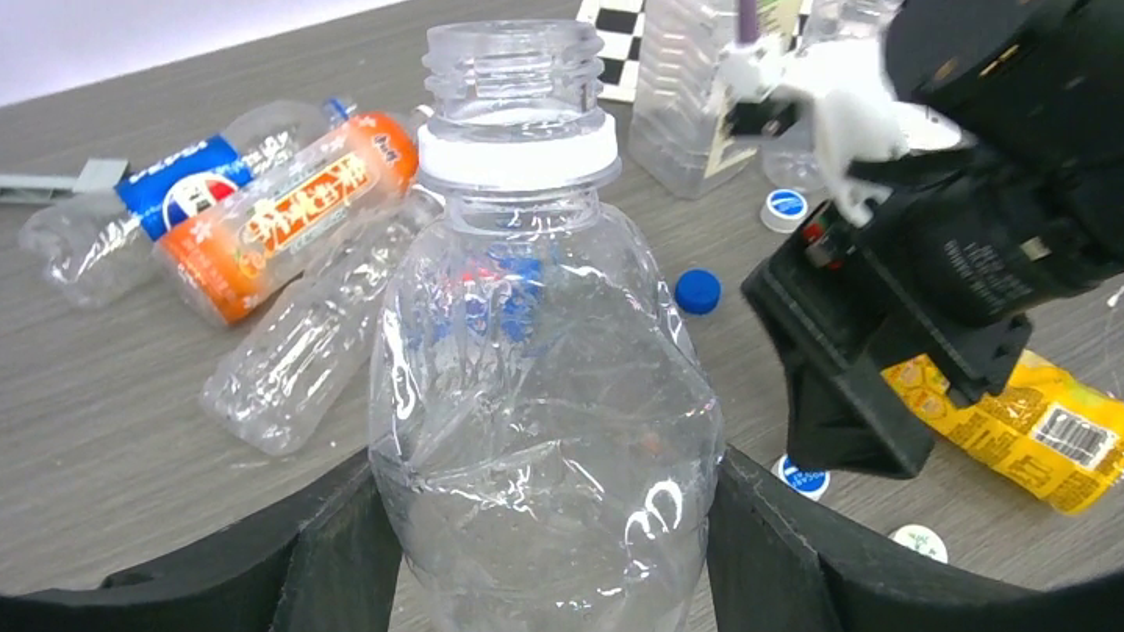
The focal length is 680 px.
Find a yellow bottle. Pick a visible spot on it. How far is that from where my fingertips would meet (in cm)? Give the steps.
Where the fingertips would meet: pixel (548, 452), depth ≈ 14.9 cm
Yellow bottle: pixel (1026, 430), depth ≈ 35.4 cm
Ahead = object depth - fingertip depth = 35.4 - 14.9 = 20.5 cm
Right of the fingertips ≈ 24.8 cm
Down from the fingertips ≈ 1.4 cm
Total distance = sqrt(ahead^2 + right^2 + down^2) = sqrt(20.5^2 + 24.8^2 + 1.4^2) = 32.2 cm
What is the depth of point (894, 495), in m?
0.393
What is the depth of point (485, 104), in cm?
8.7
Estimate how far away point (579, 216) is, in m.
0.099
